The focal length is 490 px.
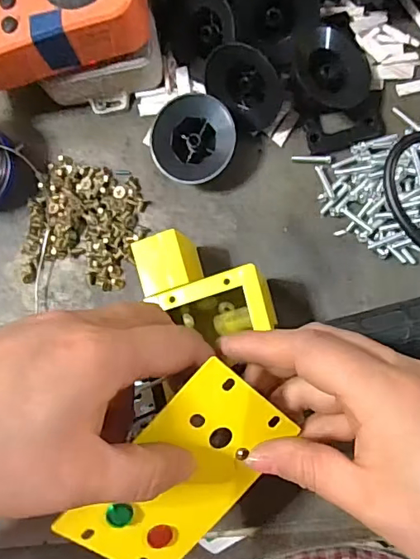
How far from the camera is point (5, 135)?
0.335 metres

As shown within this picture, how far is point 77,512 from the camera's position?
0.193 meters

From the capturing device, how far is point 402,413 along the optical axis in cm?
16.6

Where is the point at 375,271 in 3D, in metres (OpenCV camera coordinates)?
(0.094, -0.004, 0.278)

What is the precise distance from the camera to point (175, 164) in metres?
0.291

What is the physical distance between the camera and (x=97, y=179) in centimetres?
31.3

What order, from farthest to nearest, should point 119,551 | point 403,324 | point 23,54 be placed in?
point 23,54, point 403,324, point 119,551

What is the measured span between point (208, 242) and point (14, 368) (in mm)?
166

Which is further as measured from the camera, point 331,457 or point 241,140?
point 241,140

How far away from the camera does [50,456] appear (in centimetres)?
15.1

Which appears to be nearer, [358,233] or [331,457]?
[331,457]

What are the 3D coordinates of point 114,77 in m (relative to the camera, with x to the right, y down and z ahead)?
(-0.057, -0.120, 0.305)

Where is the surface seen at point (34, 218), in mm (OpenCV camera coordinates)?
(-112, -38, 319)

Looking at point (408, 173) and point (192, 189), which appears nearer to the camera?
point (408, 173)

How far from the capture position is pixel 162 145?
0.960 ft

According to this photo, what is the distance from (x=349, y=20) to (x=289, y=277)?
15.2 cm

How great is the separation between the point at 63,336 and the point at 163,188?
16.2cm

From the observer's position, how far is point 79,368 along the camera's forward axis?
0.162 meters

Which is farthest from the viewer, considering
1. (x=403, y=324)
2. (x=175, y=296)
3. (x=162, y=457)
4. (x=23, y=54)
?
(x=23, y=54)

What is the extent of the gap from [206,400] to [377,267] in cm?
13.9

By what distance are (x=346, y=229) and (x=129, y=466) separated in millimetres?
183

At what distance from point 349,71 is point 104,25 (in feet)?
0.444

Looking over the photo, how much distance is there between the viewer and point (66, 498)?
0.505 feet
